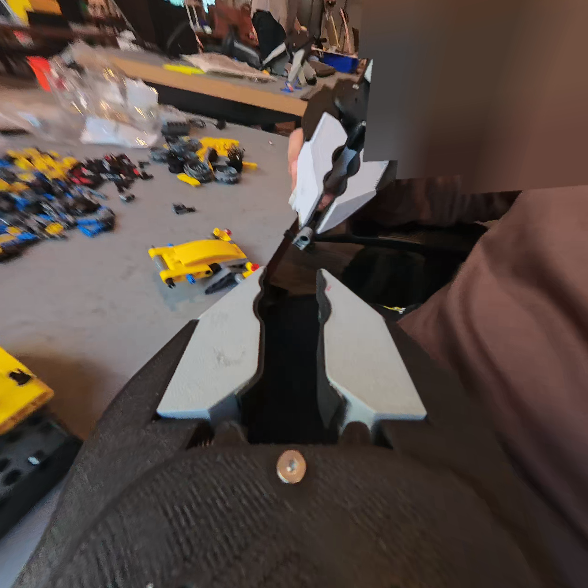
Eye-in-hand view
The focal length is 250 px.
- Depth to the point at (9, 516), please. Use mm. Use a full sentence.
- From the viewpoint of this photo, the point at (9, 516) is 104 millimeters away.
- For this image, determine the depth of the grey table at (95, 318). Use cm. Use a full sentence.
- Along the camera's viewing axis, the grey table at (95, 318) is 18.8 centimeters out.
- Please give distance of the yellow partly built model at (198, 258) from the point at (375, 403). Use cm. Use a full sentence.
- Measured in 3D, the distance from the yellow partly built model at (198, 258) to the point at (375, 403) is 18.9 centimeters.
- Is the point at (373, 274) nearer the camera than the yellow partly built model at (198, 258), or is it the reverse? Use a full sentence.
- From the camera's viewpoint, the closer of the point at (373, 274) and the yellow partly built model at (198, 258) is the yellow partly built model at (198, 258).
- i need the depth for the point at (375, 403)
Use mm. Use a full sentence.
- From the lens, the point at (375, 403) is about 65 millimeters away.
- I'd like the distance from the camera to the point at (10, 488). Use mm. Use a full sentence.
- The camera is separated from the point at (10, 488) by 101 millimeters.
